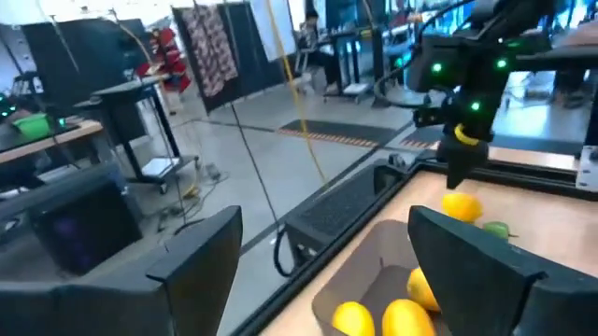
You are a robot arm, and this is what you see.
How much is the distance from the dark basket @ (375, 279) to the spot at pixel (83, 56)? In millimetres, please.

They're about 3889 mm apart.

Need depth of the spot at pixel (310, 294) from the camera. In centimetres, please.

44.6 cm or so.

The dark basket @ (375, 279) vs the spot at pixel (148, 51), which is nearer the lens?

The dark basket @ (375, 279) is closer to the camera.

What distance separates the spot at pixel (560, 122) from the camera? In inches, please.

Estimated at 106.3 in.

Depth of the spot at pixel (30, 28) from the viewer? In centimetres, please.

I'd say 302.6 cm.

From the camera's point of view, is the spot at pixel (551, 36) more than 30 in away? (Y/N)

Y

